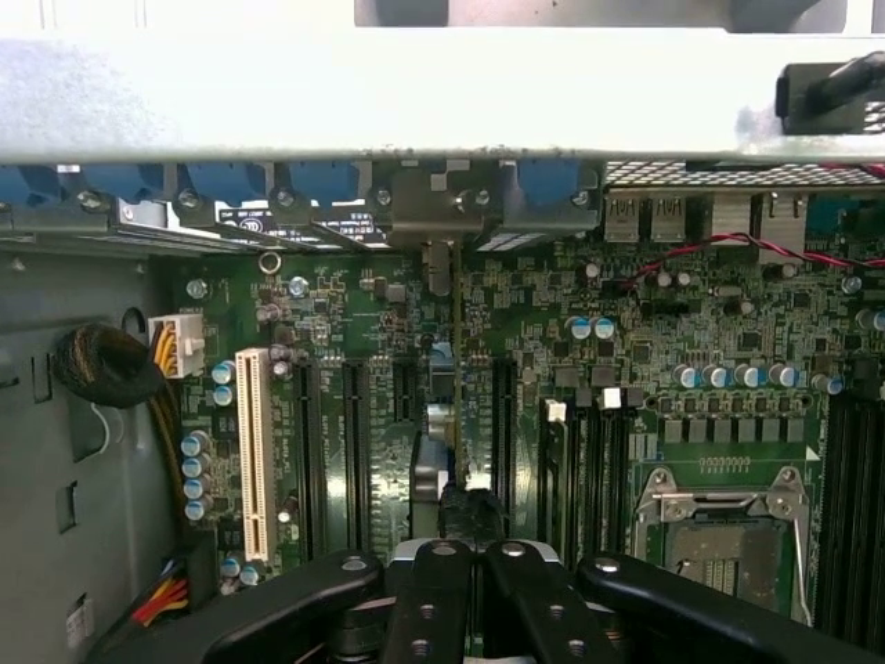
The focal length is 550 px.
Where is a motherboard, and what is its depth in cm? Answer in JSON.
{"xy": [631, 388], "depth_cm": 21.2}
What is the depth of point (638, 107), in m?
0.072
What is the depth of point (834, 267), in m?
0.224
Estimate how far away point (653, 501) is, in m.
0.232
